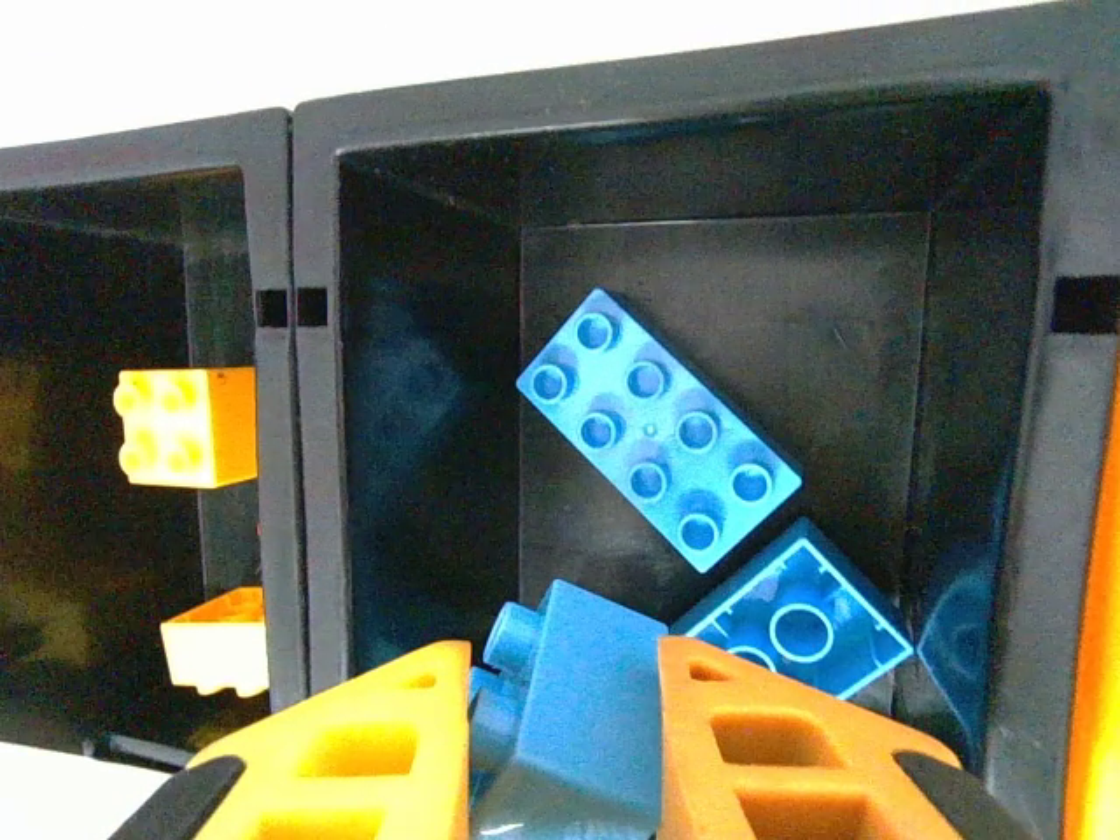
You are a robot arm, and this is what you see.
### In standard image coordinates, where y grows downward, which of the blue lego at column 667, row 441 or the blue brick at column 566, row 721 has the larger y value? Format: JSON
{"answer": "the blue brick"}

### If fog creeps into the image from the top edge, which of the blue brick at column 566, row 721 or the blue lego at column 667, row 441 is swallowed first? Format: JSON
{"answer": "the blue lego"}

